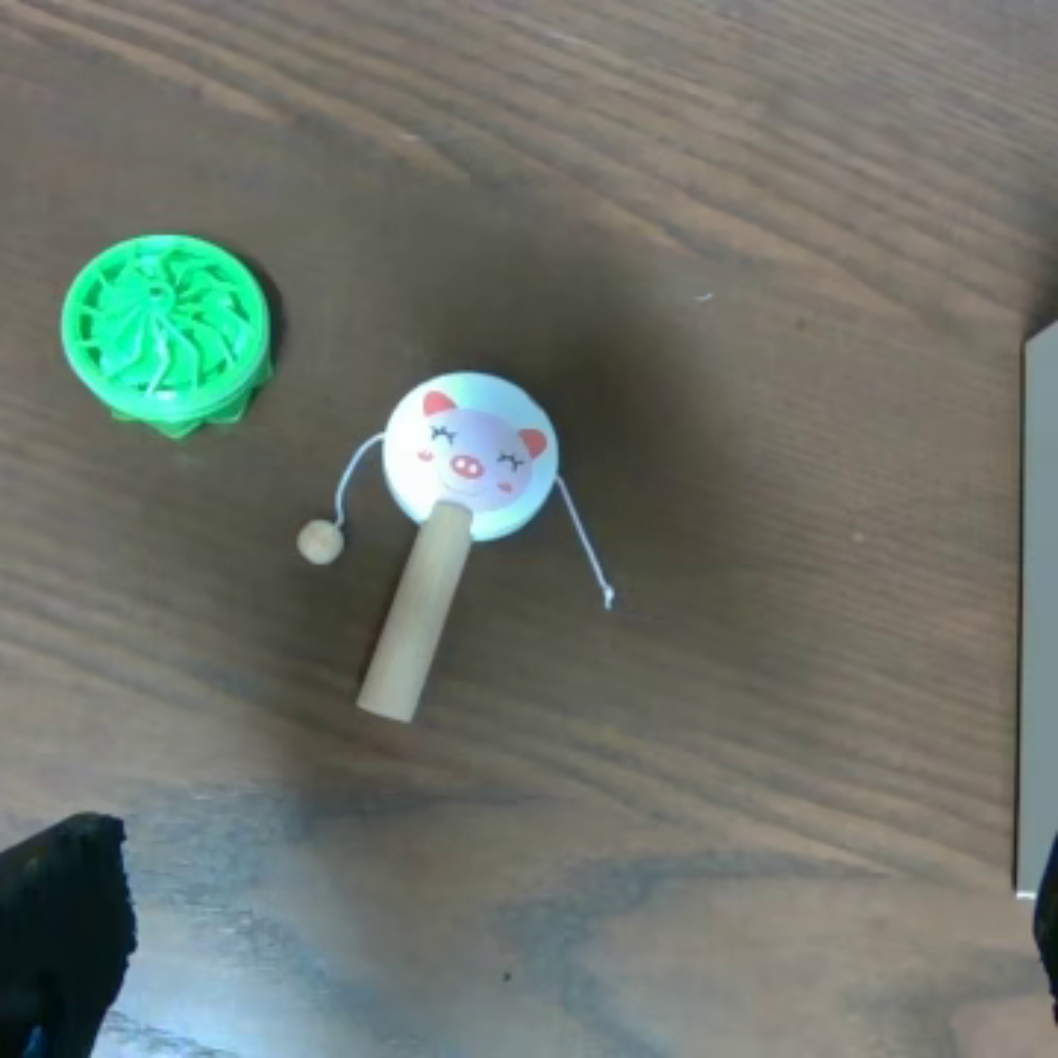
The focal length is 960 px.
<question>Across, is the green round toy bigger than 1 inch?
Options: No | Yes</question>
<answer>Yes</answer>
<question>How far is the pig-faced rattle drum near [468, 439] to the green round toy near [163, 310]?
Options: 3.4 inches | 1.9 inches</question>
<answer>3.4 inches</answer>
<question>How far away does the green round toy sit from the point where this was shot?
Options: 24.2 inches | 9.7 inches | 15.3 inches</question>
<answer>9.7 inches</answer>
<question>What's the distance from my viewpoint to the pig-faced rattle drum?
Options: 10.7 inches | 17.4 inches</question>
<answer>10.7 inches</answer>
